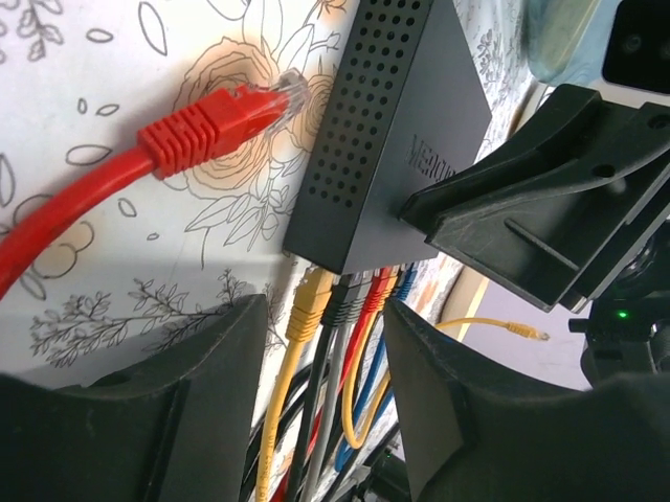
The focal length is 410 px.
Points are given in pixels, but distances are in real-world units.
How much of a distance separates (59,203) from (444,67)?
0.450ft

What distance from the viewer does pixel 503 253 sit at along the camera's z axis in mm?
176

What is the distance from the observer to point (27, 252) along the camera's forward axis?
7.2 centimetres

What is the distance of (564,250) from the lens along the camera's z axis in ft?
0.608

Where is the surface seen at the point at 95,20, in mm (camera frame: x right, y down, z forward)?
(-41, -41, 72)

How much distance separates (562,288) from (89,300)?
0.185 metres

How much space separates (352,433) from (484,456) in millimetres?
246

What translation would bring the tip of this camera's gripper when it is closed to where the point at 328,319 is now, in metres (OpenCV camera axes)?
(0.002, 0.011, 0.034)

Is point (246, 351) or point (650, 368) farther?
point (650, 368)

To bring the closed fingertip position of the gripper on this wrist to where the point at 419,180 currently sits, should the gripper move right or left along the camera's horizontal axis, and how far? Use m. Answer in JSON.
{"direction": "right", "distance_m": 0.042}

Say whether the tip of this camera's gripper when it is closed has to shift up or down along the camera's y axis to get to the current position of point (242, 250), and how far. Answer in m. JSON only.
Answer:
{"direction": "up", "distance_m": 0.019}

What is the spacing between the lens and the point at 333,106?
0.140 m

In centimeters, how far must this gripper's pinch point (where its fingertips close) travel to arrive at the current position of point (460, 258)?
6.0

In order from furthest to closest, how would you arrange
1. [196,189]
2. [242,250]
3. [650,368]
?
[650,368] > [242,250] > [196,189]

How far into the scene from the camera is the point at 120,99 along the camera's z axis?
0.264ft

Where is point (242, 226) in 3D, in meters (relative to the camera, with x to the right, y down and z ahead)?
(-0.026, -0.009, 0.128)

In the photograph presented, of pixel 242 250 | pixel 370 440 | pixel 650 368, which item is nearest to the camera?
pixel 242 250

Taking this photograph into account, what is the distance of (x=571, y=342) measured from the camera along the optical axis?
0.729m

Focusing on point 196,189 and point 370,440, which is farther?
point 370,440

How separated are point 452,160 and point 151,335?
0.170 metres

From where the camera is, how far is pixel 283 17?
0.109 m

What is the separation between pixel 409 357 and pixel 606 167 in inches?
5.22

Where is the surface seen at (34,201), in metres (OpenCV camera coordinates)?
(-0.053, -0.010, 0.074)

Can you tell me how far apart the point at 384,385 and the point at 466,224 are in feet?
0.932

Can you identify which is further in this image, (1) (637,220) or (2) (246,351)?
(1) (637,220)

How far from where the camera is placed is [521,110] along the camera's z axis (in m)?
0.532

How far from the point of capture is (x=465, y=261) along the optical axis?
0.168 m
